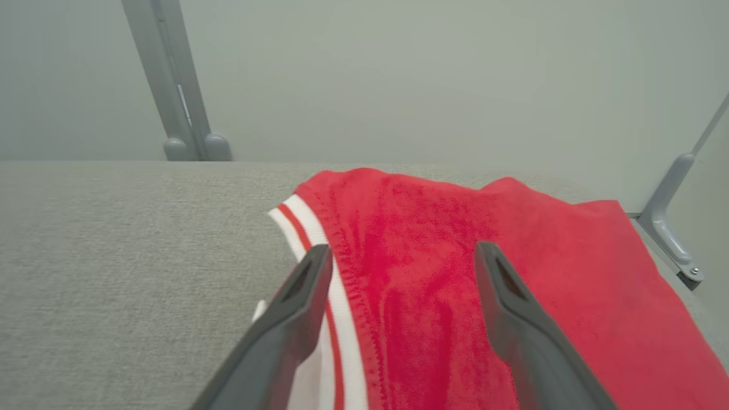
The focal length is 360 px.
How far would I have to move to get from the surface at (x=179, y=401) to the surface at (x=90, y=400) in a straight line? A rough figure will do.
Just about 4 centimeters.
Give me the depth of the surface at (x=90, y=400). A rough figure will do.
I'd say 16 centimeters.
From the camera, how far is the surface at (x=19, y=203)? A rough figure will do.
About 27 centimeters.
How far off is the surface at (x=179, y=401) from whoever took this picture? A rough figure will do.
It's 16 centimeters away.
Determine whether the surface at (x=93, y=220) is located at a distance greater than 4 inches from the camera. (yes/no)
yes
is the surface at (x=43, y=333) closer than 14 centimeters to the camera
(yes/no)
no
